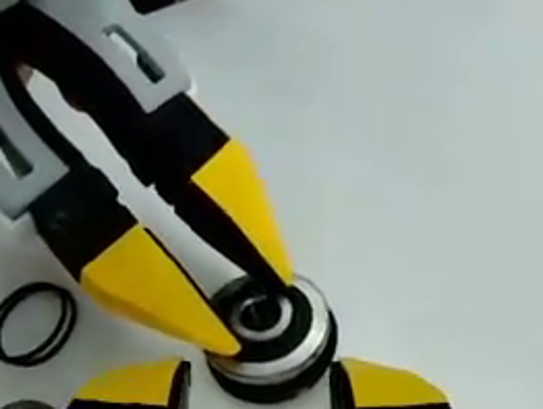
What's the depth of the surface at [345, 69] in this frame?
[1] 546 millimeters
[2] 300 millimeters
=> [2] 300 millimeters
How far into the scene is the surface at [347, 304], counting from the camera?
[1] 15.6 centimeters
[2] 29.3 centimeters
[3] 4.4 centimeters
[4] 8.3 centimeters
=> [1] 15.6 centimeters
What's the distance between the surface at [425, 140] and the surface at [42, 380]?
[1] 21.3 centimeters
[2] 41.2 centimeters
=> [1] 21.3 centimeters
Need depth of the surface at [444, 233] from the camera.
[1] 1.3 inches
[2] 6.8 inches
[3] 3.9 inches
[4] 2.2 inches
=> [2] 6.8 inches
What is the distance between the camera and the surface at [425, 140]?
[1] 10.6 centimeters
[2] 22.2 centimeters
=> [2] 22.2 centimeters
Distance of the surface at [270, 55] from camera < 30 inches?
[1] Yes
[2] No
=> [1] Yes
